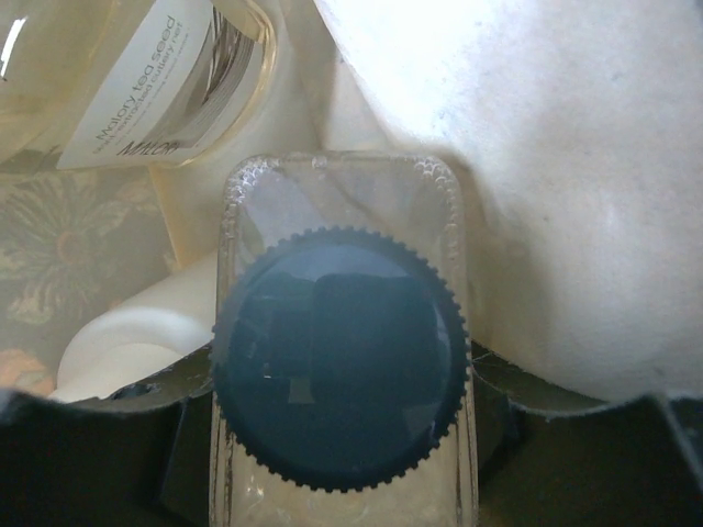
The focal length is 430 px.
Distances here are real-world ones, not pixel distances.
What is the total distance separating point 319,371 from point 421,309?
2.2 cm

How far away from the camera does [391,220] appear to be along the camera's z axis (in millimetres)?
96

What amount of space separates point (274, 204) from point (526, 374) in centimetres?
6.3

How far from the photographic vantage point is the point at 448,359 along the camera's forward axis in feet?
0.26

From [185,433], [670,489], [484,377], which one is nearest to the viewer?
[670,489]

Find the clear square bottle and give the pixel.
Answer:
(341, 362)

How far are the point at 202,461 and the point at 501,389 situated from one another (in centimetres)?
5.2

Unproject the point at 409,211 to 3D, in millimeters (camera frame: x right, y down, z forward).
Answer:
(13, -12, 96)

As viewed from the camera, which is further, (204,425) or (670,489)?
(204,425)

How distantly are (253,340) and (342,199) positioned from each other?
37 mm

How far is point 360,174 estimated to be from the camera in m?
0.10

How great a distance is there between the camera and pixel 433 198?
0.320ft

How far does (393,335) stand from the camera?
79mm

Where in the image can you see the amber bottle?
[165, 88]

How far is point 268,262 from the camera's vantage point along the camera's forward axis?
3.13 inches

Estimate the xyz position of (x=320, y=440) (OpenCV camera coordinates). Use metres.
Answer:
(-0.006, 0.031, 0.076)

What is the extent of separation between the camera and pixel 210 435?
0.07 meters

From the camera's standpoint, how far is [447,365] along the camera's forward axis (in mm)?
77
